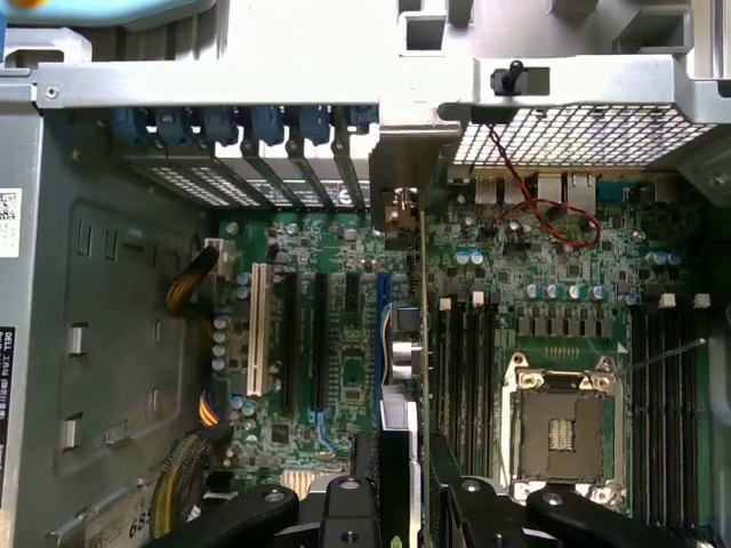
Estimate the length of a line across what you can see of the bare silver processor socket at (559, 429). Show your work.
Physical size ≈ 7.8 cm
Edge pixels: (500, 427), (624, 432)
Apparent size = √((624 - 500)² + (432 - 427)²) = 124 px
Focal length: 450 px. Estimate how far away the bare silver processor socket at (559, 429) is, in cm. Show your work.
Depth = focal length · physical size / apparent size = 450 · 7.8 / 124 = 28.3 cm
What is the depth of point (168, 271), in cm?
26.2
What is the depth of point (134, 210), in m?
0.225
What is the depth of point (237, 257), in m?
0.308
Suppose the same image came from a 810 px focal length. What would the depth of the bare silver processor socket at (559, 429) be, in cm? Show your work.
Depth = focal length · physical size / apparent size = 810 · 7.8 / 124 = 51.0 cm
